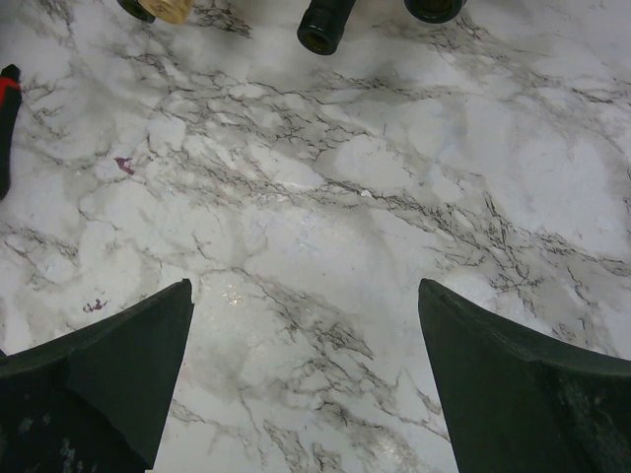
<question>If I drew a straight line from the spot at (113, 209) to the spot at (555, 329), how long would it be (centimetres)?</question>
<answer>I get 38.5 centimetres.</answer>
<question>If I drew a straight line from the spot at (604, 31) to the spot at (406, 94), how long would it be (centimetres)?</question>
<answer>I get 16.0 centimetres.</answer>
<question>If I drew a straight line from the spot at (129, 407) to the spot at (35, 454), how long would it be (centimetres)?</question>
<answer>I get 3.1 centimetres.</answer>
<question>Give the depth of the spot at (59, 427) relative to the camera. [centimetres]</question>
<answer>7.5 centimetres from the camera.</answer>
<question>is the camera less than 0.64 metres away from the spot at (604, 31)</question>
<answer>yep</answer>
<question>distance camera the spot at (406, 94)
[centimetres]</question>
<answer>32.5 centimetres from the camera.</answer>
